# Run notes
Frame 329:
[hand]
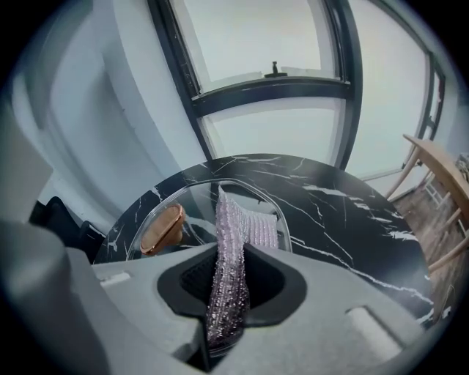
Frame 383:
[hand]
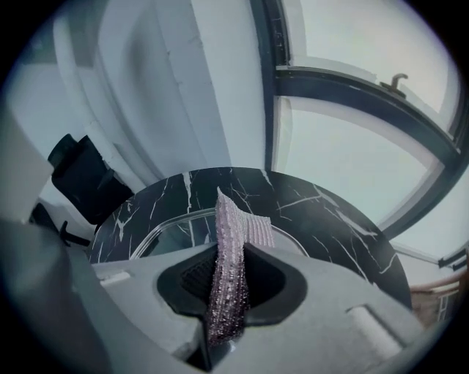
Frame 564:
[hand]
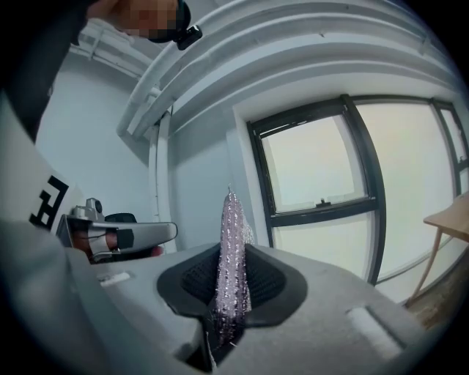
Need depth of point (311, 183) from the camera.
Relative to the camera, point (311, 183) sits at a depth of 30.5 inches.
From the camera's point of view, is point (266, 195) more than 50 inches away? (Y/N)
N
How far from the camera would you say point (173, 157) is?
From the viewpoint of this photo, point (173, 157) is 41.1 inches away.
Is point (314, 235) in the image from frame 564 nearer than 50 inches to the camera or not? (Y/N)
Y
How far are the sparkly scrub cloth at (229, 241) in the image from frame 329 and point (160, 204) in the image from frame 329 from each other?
In the real scene, the sparkly scrub cloth at (229, 241) in the image from frame 329 and point (160, 204) in the image from frame 329 are separated by 10.3 inches, point to point.
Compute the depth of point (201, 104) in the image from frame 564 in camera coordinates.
The depth of point (201, 104) in the image from frame 564 is 34.4 inches.
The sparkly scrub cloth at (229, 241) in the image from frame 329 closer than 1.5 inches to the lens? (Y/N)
N
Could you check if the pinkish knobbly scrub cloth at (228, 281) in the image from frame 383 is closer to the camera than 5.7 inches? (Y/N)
Y
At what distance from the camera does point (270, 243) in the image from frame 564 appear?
From the lens, point (270, 243) in the image from frame 564 is about 31.8 inches away.
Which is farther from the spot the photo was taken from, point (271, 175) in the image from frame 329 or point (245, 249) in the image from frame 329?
Ranking point (271, 175) in the image from frame 329 and point (245, 249) in the image from frame 329 by depth, the farther comes out as point (271, 175) in the image from frame 329.
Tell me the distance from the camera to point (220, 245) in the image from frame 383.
Along the camera's viewing axis, point (220, 245) in the image from frame 383 is 3.6 inches out.
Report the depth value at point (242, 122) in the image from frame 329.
From the look of it, point (242, 122) in the image from frame 329 is 22.3 inches from the camera.
